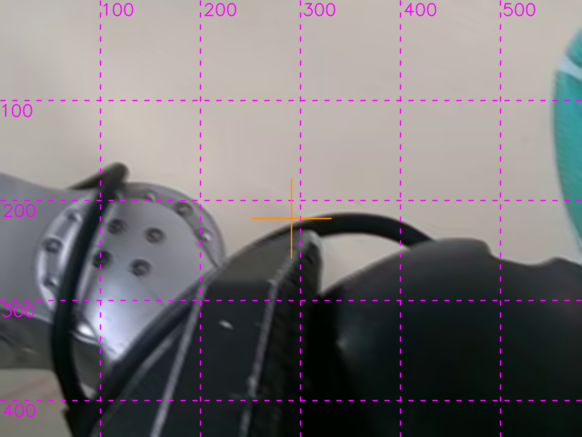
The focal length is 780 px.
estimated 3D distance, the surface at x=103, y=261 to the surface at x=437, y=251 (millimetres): 176
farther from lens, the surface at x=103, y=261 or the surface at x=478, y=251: surface at x=103, y=261
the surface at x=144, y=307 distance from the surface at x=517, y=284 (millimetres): 174
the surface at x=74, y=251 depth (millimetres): 241
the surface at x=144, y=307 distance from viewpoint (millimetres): 241
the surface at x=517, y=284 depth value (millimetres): 82
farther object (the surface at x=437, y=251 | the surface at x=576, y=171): surface at x=576, y=171
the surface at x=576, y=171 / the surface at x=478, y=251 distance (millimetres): 185
